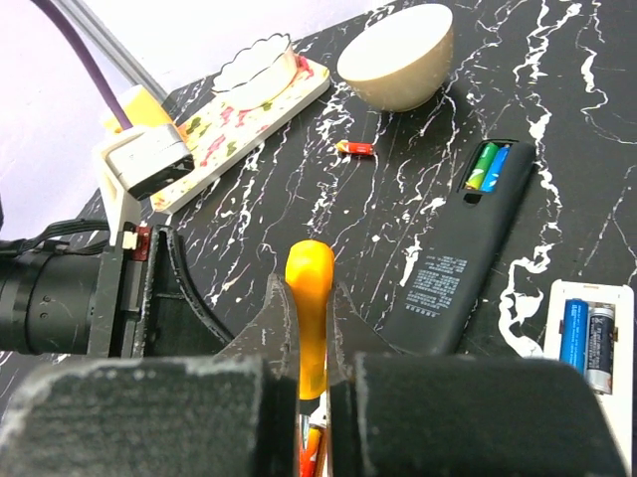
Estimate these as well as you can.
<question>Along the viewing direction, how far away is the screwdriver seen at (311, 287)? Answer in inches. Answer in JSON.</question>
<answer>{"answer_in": 4.8}</answer>
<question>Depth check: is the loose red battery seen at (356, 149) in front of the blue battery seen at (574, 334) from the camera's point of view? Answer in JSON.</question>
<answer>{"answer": false}</answer>
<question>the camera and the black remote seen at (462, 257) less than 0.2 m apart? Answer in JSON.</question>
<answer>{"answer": false}</answer>
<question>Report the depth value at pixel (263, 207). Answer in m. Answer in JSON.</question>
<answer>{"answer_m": 0.421}</answer>
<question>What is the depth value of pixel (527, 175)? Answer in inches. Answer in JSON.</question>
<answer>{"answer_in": 10.9}</answer>
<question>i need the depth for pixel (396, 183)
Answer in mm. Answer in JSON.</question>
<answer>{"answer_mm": 345}</answer>
